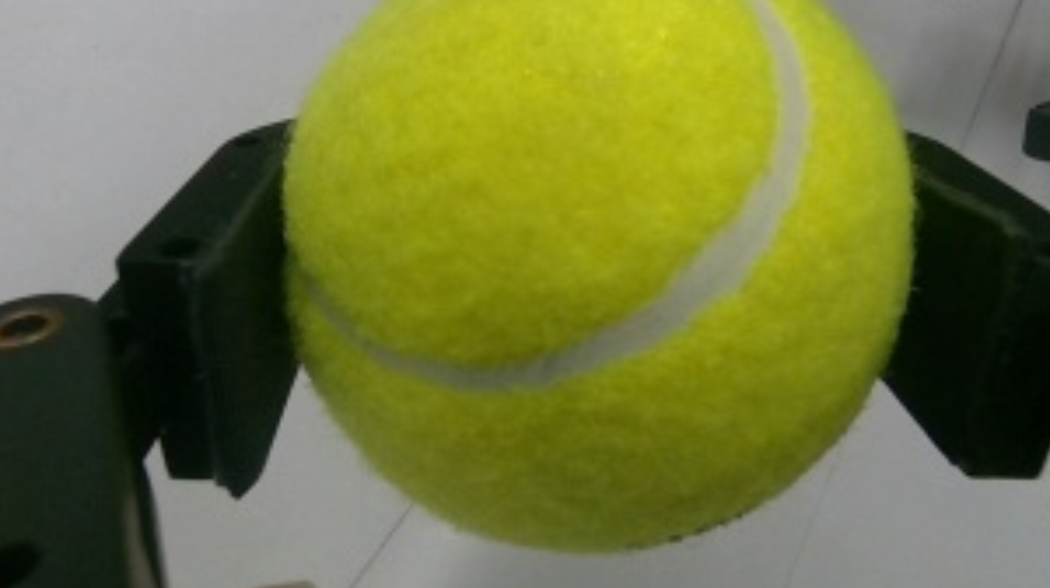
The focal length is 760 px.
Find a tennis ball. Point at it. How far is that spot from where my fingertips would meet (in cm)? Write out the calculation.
Where the fingertips would meet: pixel (558, 205), depth ≈ 10.8 cm
Tennis ball: pixel (600, 180), depth ≈ 6.4 cm
Ahead = object depth - fingertip depth = 6.4 - 10.8 = -4.4 cm
Right of the fingertips ≈ 0.2 cm
Down from the fingertips ≈ 0.0 cm
Straight-line distance = sqrt(ahead^2 + right^2 + down^2) = sqrt((-4.4)^2 + 0.2^2 + 0.0^2) = 4.4 cm
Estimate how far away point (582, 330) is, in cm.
6.5
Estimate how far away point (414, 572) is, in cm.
18.8
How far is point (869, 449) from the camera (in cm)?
22.3
